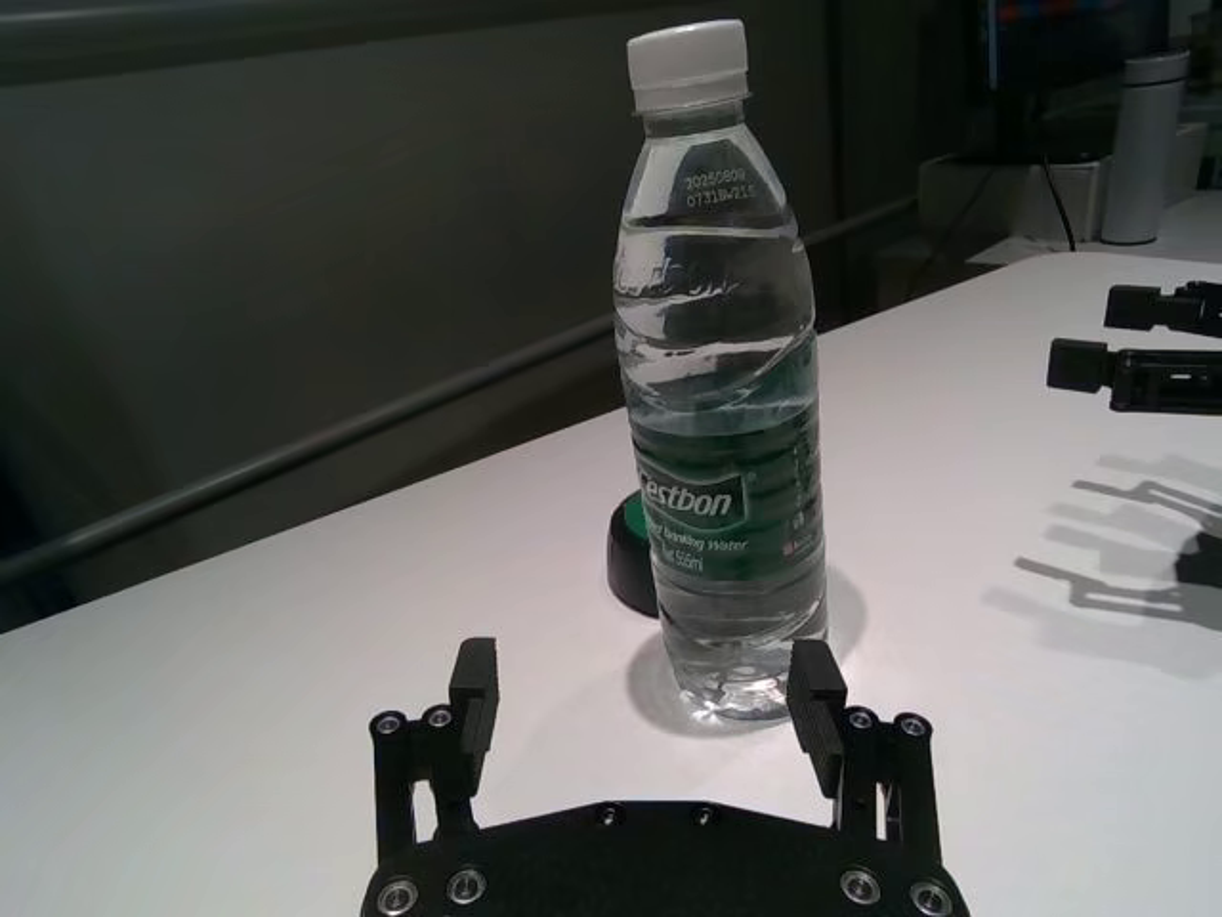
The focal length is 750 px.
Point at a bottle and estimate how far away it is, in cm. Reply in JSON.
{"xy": [715, 297], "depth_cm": 20.4}
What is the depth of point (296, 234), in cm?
69.7
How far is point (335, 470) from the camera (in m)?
0.802
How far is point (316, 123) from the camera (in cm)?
67.6
